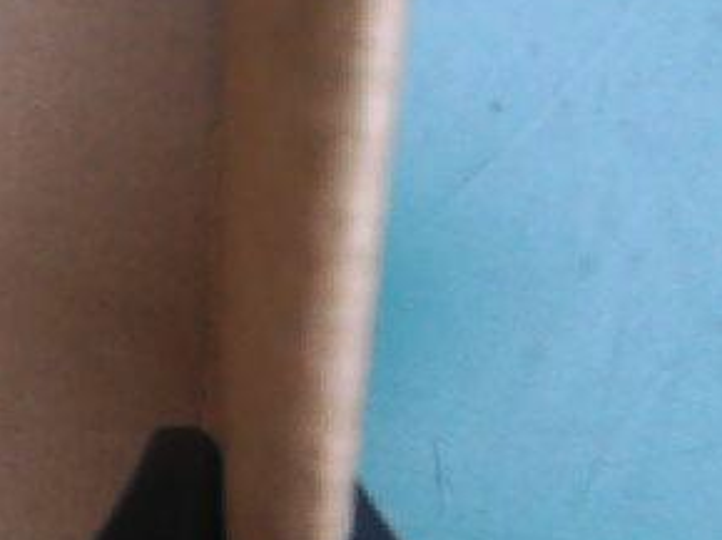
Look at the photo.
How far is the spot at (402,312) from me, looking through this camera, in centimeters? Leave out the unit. 17.5
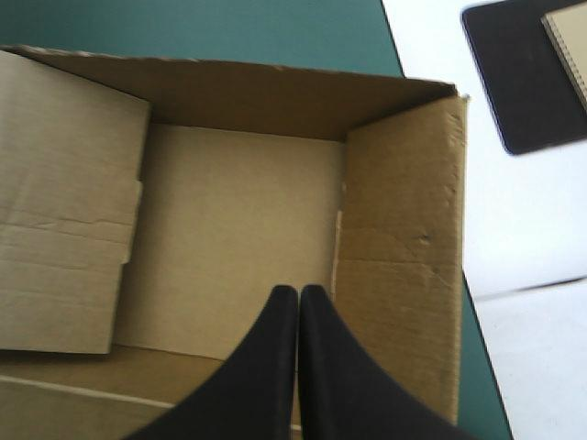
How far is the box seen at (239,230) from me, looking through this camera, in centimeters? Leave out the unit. 36.1
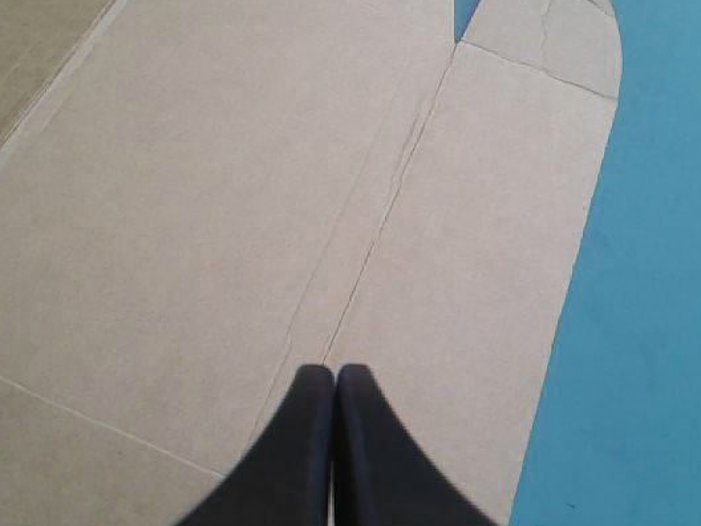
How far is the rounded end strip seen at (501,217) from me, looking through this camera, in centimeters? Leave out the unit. 34.8
